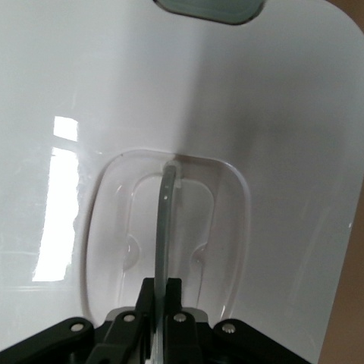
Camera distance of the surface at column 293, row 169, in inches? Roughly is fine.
Approximately 8 in.

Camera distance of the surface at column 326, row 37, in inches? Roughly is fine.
Approximately 8 in.

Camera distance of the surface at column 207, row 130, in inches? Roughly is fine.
Approximately 8 in.

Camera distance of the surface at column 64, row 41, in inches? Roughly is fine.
Approximately 7 in.

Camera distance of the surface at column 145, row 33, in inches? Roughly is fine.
Approximately 7 in.

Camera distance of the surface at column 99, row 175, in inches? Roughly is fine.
Approximately 7 in.

